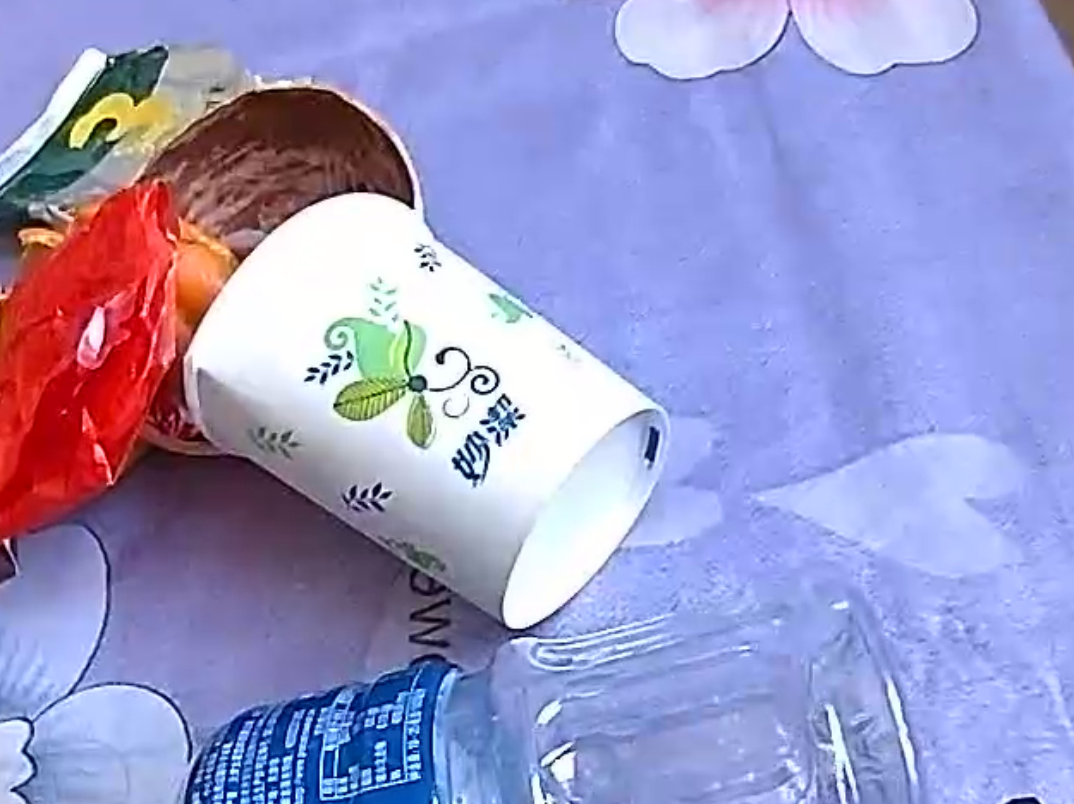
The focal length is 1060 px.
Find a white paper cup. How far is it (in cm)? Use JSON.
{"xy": [435, 416], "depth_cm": 19.0}
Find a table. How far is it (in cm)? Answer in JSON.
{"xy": [899, 244], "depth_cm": 25.2}
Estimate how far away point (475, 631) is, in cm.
23.0
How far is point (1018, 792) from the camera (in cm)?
18.8
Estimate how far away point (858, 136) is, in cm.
27.2
